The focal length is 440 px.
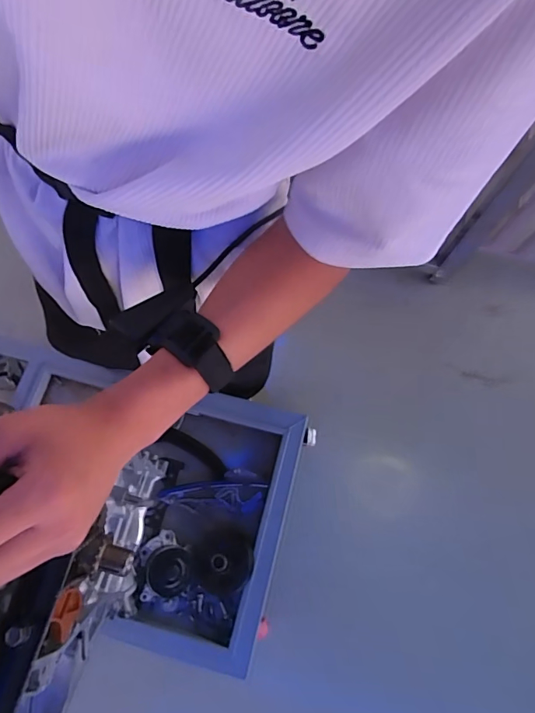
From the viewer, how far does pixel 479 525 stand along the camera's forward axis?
1.115 meters

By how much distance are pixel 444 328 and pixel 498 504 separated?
551 millimetres

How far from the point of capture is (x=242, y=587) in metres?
1.002

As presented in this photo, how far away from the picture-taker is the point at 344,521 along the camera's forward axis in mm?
1554

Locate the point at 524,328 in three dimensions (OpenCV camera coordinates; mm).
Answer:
(698, -75, 1186)

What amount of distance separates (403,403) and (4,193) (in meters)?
1.250

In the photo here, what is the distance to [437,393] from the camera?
4.399ft

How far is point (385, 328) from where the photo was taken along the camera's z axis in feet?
5.034

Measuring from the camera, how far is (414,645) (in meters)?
1.358

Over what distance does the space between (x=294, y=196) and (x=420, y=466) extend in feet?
3.831

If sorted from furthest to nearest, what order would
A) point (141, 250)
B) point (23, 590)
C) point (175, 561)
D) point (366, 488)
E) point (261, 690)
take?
point (261, 690) > point (366, 488) > point (175, 561) > point (141, 250) > point (23, 590)

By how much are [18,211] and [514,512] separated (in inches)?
43.59

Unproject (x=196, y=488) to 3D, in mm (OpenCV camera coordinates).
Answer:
(-178, 331, 1090)

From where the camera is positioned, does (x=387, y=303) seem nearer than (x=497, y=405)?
No

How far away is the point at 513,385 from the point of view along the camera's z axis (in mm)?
1152

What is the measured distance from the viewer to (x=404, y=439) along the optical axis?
4.578 ft

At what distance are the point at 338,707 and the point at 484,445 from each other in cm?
108.4

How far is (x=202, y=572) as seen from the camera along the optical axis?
39.01 inches

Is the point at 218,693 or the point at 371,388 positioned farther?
the point at 218,693

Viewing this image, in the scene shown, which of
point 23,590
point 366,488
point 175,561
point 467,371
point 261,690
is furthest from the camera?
point 261,690

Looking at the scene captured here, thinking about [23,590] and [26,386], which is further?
[26,386]

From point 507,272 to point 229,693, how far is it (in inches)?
71.27

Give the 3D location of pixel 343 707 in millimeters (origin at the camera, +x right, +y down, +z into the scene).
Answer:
(258, 1199, 1488)
